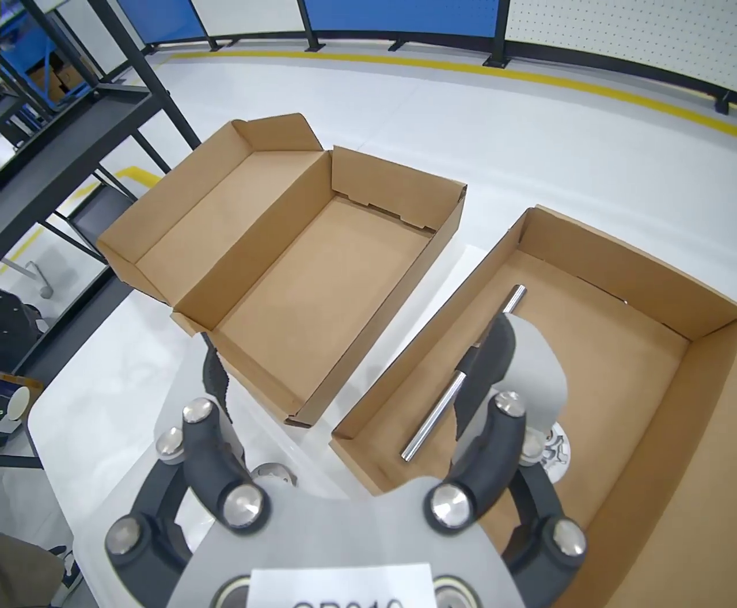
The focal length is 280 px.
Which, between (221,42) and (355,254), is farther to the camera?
(221,42)

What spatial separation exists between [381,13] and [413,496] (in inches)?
88.19

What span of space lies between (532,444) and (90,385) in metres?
0.540

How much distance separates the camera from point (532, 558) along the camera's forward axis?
5.9cm

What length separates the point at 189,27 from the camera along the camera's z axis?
2.143m

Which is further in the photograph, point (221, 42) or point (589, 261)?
point (221, 42)

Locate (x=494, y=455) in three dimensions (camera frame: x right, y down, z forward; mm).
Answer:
(33, 38, 66)

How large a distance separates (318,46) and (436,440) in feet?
8.103

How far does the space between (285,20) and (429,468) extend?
2649 millimetres

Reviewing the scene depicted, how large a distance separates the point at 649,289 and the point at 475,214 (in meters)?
0.209

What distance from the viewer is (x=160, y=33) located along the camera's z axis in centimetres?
232.3

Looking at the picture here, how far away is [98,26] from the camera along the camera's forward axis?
7.466ft

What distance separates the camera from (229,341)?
35.6 centimetres

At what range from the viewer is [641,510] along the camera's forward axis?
0.186 meters

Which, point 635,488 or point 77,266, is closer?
point 635,488

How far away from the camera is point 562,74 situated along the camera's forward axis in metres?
1.140

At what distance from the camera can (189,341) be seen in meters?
0.377

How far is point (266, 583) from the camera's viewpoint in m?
0.048

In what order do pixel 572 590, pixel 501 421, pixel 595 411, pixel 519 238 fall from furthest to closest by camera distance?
1. pixel 519 238
2. pixel 595 411
3. pixel 572 590
4. pixel 501 421

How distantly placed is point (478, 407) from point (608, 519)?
257 mm

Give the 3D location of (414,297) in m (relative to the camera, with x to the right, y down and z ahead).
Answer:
(0.066, -0.001, 0.335)

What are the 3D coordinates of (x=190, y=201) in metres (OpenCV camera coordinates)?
(-0.291, -0.170, 0.469)

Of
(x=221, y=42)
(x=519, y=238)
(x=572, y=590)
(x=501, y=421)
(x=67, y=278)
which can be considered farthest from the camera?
(x=221, y=42)
